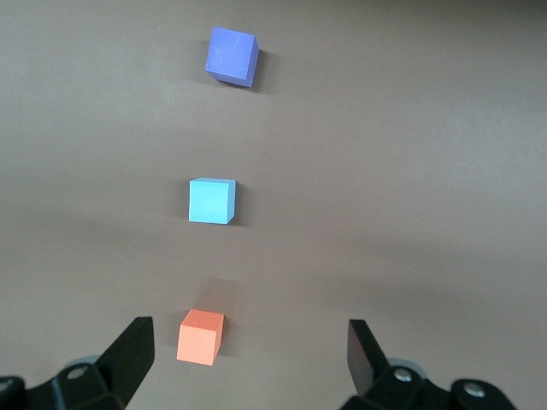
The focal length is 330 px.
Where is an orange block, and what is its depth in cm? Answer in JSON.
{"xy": [200, 335], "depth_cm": 53.3}
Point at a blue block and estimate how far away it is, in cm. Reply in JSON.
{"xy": [211, 196], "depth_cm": 48.5}
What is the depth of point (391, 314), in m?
0.57
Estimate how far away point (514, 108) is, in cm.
50.2
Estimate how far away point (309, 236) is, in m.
0.55
